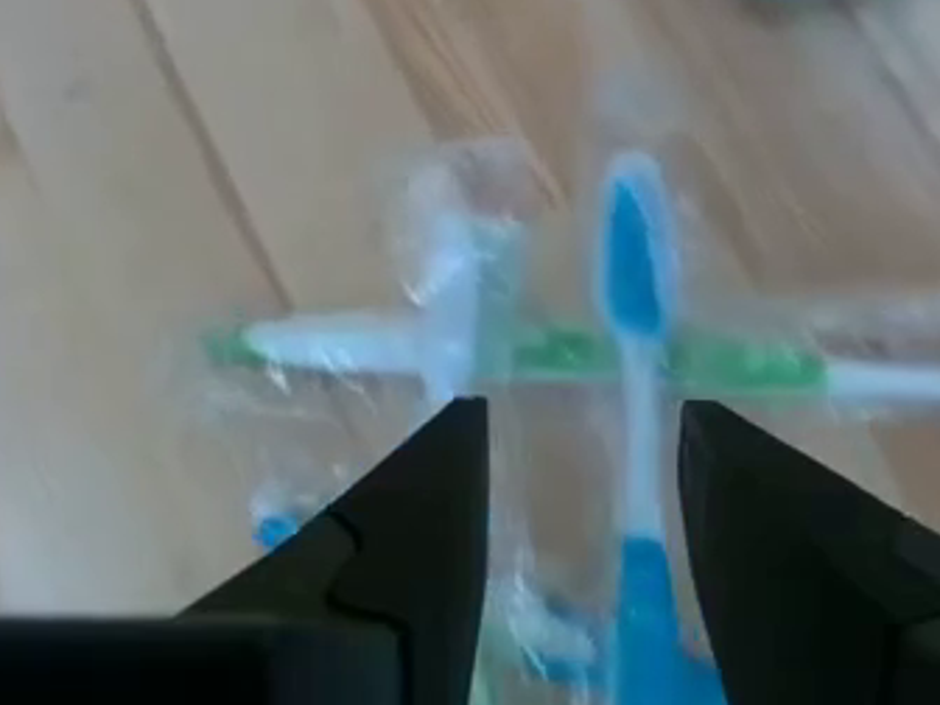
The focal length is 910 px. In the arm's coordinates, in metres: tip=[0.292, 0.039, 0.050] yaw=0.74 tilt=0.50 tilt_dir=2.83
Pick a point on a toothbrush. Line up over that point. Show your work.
Toothbrush: at (639, 264)
Where the gripper would land: (644, 407)
Offset right in the picture ~ 0.000 m
Offset up in the picture ~ 0.026 m
Picture right, in the arm's axes = (cos(yaw), sin(yaw)) = (cos(0.74), sin(0.74)) = (0.738, 0.674)
Picture up, in the arm's axes = (-sin(yaw), cos(yaw)) = (-0.674, 0.738)
Move = offset right * picture right + offset up * picture up = 0.000 * (0.738, 0.674) + 0.026 * (-0.674, 0.738) = (-0.018, 0.019) m
Target = tip + move = (0.292, 0.039) + (-0.018, 0.019) = (0.274, 0.058) m
Length of the move = sqrt((-0.018)**2 + 0.019**2) = 0.026 m
Lined up before the move (within 0.02 m)? 0.026 >= 0.02, so no
